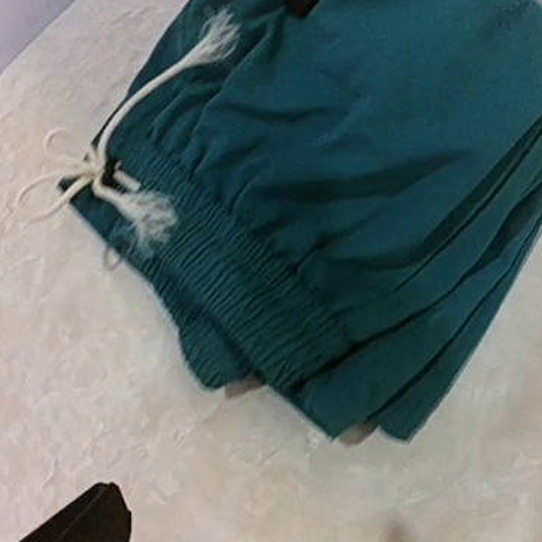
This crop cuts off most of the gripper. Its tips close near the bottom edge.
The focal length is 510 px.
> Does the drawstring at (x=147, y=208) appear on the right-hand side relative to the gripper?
No
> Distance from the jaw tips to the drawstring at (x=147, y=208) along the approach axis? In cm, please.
21.9
